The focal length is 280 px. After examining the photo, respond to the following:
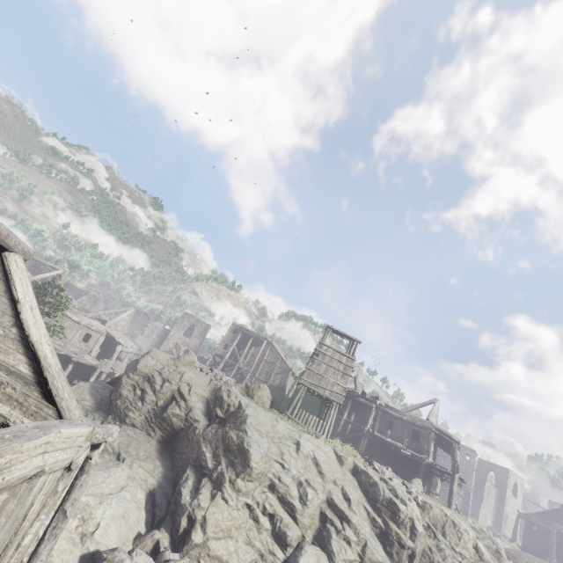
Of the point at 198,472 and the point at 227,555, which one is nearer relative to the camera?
the point at 227,555

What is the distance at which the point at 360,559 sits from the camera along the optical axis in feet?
40.6

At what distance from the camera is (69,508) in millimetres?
7645

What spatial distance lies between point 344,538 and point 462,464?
49324 mm

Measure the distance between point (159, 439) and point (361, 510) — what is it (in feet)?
35.9

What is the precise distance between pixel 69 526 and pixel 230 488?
17.9 ft

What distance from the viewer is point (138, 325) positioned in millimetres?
77562

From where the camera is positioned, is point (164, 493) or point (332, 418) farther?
point (332, 418)

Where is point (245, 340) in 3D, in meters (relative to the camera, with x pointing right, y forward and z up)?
(-5.86, 46.31, -9.77)

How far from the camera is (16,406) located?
622cm

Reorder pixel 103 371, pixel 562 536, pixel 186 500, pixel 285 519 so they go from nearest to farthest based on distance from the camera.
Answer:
pixel 186 500 → pixel 285 519 → pixel 103 371 → pixel 562 536

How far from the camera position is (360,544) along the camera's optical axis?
12.6 m

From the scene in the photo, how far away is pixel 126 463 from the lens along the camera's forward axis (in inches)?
504

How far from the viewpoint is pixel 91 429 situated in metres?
6.45

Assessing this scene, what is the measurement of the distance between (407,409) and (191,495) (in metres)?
25.2

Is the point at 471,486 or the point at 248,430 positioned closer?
the point at 248,430

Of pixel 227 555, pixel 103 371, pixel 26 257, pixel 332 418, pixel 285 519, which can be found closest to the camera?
pixel 26 257

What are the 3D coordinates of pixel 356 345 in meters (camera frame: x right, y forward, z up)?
(6.57, 24.58, -5.57)

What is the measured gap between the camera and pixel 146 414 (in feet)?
49.4

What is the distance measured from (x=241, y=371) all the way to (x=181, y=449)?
30090mm

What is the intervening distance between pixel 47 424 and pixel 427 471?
1117 inches

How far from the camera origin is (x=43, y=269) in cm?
4212

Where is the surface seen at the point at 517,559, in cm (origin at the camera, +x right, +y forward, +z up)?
(2533, 3019, -2986)
